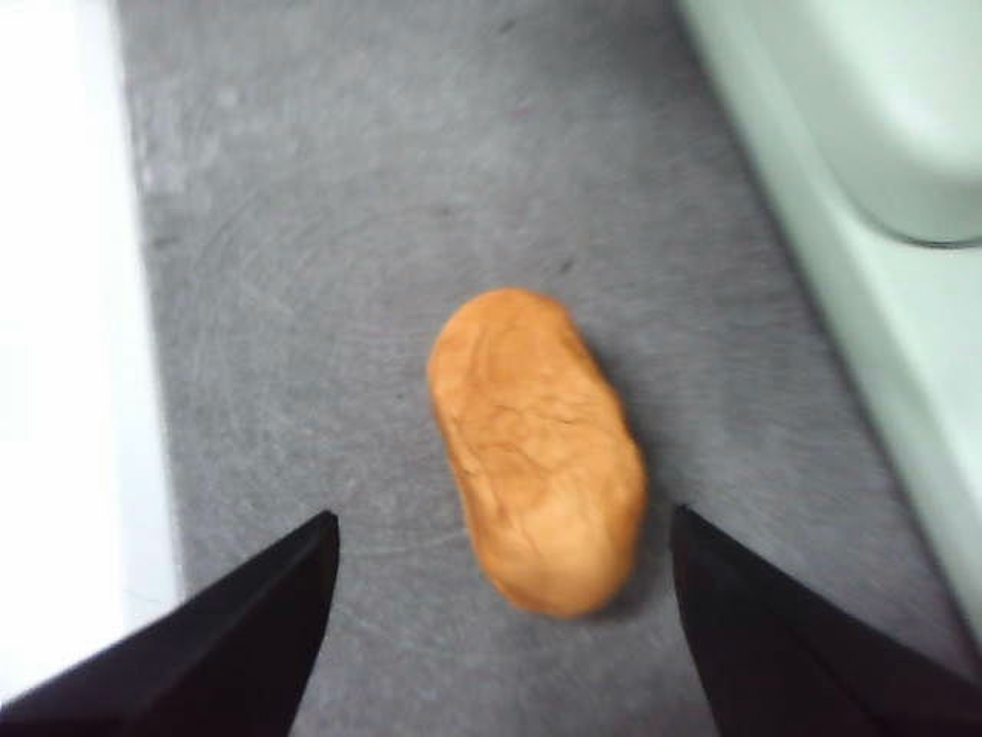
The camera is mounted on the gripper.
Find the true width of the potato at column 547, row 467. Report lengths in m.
0.046 m
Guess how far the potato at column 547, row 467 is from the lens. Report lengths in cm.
17.4 cm
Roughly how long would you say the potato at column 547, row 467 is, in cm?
8.7 cm
